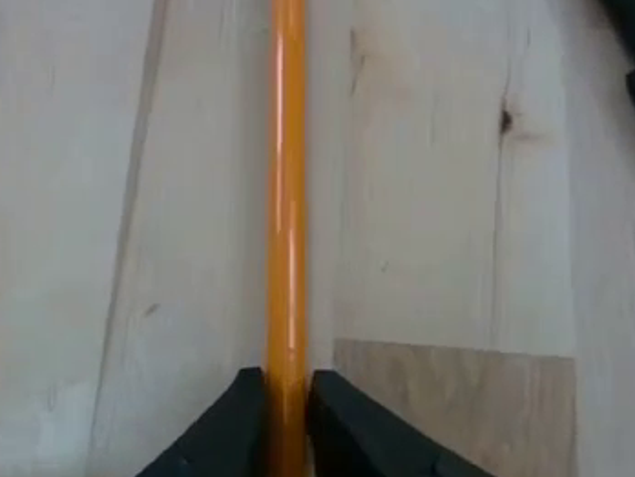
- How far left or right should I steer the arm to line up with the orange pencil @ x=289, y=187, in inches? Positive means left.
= +0.1
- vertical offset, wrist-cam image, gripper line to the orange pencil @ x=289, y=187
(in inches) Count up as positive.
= +1.6
